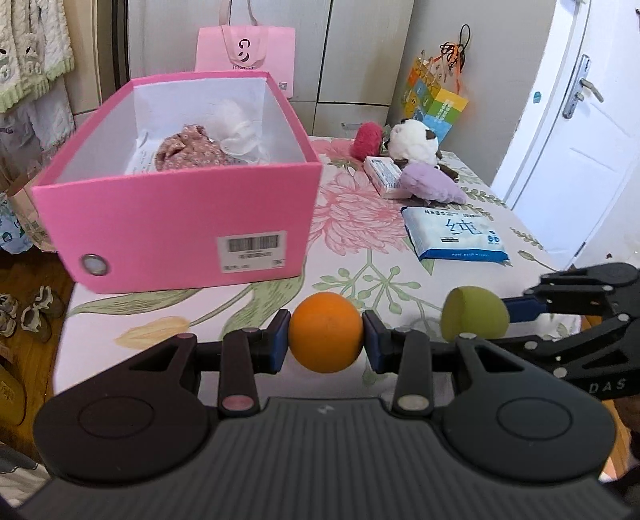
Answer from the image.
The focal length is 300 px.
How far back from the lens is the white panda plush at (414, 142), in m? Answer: Around 0.383 m.
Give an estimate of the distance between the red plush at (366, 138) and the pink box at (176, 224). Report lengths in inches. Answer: Around 12.3 in.
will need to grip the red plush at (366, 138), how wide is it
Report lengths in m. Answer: Around 0.040 m.
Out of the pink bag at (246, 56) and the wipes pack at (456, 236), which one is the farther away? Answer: The pink bag.
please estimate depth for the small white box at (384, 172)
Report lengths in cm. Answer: Around 37.1 cm.
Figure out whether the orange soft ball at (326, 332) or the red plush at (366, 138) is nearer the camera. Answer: The orange soft ball.
